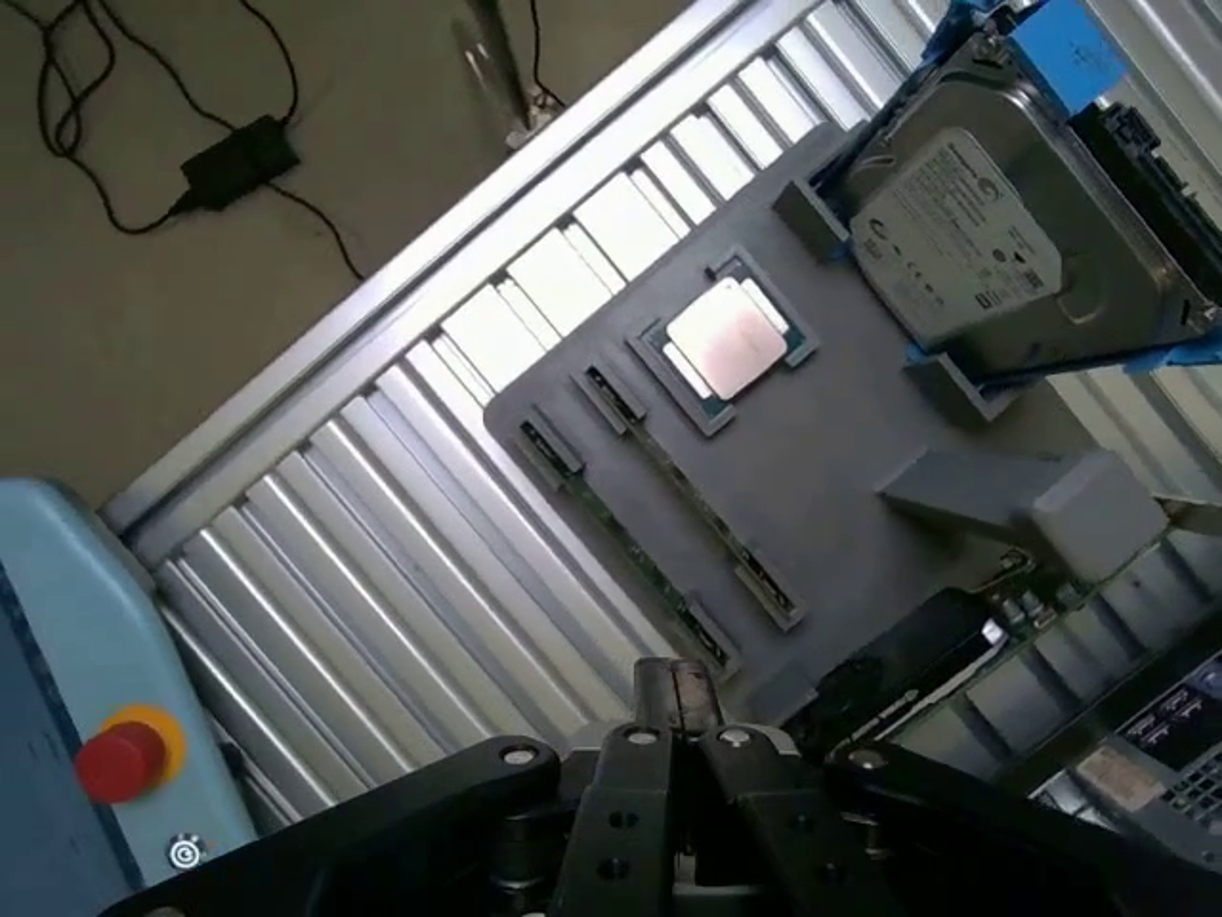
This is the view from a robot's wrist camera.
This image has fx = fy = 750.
Prompt: open gripper how much for the square processor at (728, 339) (millimetres)?
Response: Probably around 49 millimeters.

Prompt: Distance from the red button at (121, 763) to the square processor at (728, 339) (millimetres)?
Response: Just about 299 millimeters.

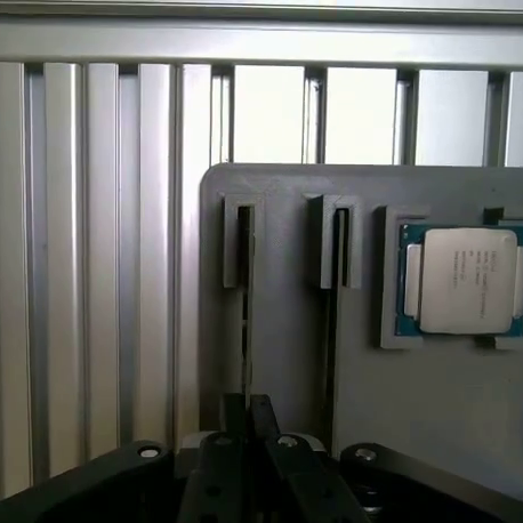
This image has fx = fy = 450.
Prompt: open gripper how much for the processor chip at (468, 263) (millimetres)?
Response: Probably around 38 millimeters.

